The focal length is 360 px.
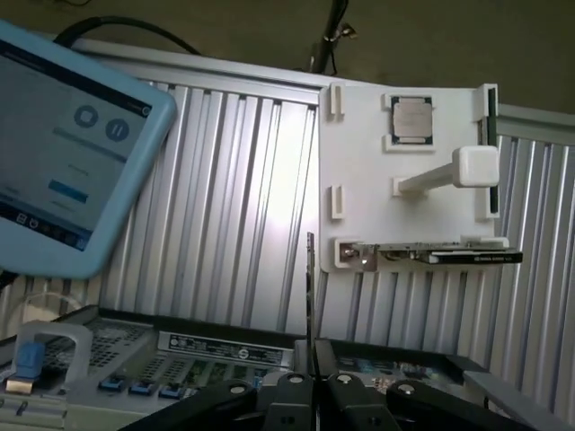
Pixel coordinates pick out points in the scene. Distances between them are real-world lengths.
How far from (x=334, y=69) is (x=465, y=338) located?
44.58 inches

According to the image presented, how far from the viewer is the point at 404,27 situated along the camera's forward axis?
132.4 centimetres

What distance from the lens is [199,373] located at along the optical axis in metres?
0.33

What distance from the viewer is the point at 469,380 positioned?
0.33 m

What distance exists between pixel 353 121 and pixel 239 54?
1.05 metres

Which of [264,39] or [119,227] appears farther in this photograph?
[264,39]

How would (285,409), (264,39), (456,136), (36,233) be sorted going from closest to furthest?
(285,409), (36,233), (456,136), (264,39)

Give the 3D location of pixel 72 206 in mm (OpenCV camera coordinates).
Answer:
(-218, -13, 356)

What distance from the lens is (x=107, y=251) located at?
356 mm

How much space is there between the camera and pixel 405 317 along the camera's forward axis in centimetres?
39.9

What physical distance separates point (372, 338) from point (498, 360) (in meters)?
0.15

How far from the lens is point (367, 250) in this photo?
0.31 meters

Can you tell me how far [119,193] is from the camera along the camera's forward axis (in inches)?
14.04

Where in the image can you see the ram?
(310, 287)

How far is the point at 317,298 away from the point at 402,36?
127.6 centimetres

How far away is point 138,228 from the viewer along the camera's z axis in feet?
1.27

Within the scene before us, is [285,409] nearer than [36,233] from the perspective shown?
Yes

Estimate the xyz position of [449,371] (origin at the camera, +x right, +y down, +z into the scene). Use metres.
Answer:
(0.167, 0.155, 0.359)
